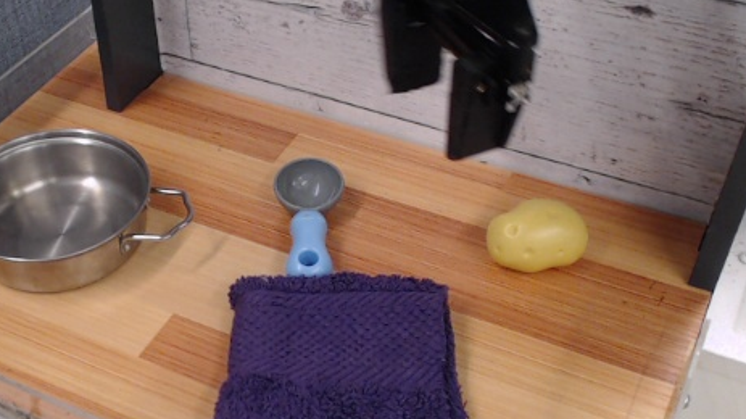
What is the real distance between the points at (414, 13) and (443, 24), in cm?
2.6
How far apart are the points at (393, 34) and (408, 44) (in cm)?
1.0
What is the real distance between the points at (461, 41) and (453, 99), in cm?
2.3
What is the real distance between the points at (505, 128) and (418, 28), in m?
0.064
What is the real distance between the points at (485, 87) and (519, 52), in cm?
2.1
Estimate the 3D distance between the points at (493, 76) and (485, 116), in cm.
2.8
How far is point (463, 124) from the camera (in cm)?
38.6
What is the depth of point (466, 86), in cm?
37.2
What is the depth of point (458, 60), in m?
0.374
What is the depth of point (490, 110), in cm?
39.4
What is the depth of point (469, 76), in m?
0.367
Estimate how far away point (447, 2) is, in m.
0.373
